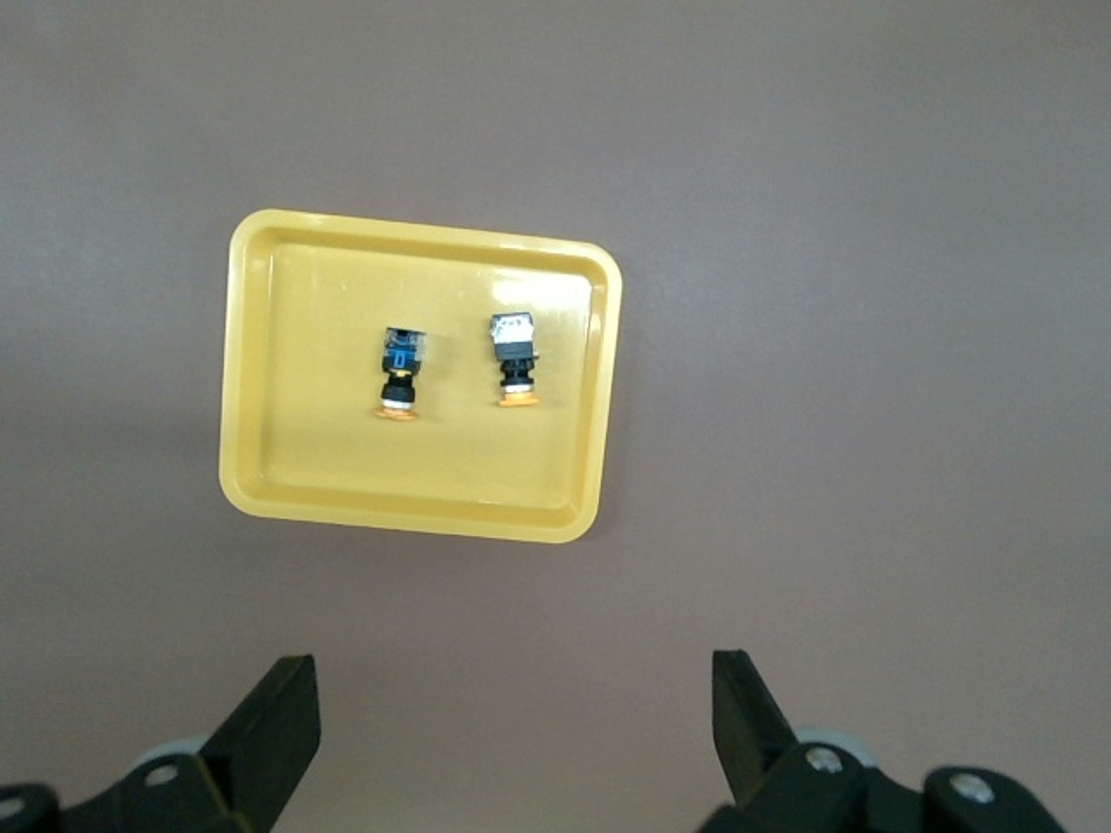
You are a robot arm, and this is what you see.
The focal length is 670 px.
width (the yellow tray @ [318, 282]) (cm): 32.8
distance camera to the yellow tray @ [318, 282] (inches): 23.2
